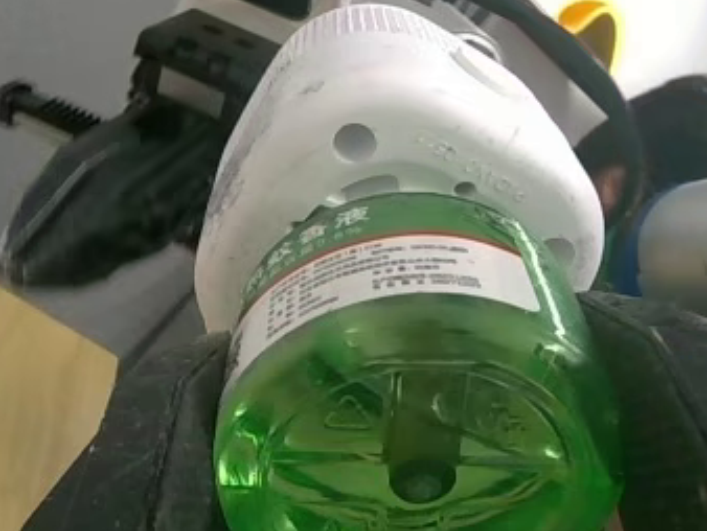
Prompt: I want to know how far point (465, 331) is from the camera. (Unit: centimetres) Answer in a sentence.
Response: The camera sees point (465, 331) at a depth of 8.0 centimetres.

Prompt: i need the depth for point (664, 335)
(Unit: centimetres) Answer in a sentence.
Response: The distance from the camera to point (664, 335) is 8.2 centimetres.

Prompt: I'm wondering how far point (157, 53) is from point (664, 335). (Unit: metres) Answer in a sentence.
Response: Point (664, 335) and point (157, 53) sit about 0.163 metres from each other.

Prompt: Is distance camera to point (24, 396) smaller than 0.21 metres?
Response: No

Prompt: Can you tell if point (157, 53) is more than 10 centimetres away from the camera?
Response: Yes

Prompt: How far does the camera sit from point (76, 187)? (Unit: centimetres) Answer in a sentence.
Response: The estimated depth of point (76, 187) from the camera is 18.2 centimetres.

